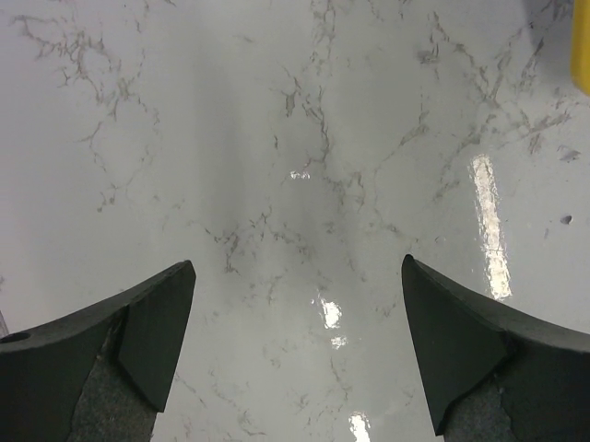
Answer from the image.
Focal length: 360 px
The distance between the lens and point x=69, y=381 is 7cm.
Point x=54, y=400 appears at a camera distance of 7cm.
Of point x=333, y=169 and point x=460, y=303, the one farther from the camera is point x=333, y=169.
From the lens, point x=493, y=210 is about 19cm away.
Checking point x=5, y=238 against point x=316, y=149, the farther from the camera turns out to be point x=5, y=238.
The estimated distance from point x=493, y=210 to point x=460, y=303 is 11cm.
